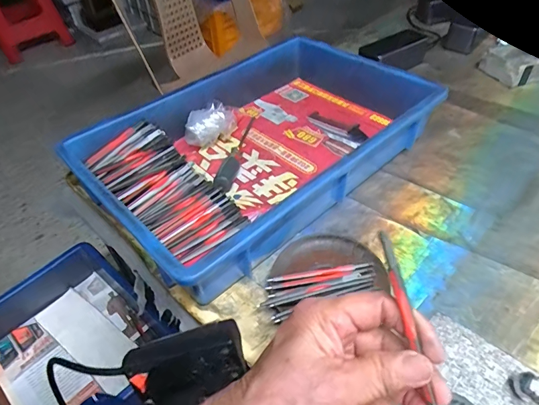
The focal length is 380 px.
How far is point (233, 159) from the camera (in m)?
0.526
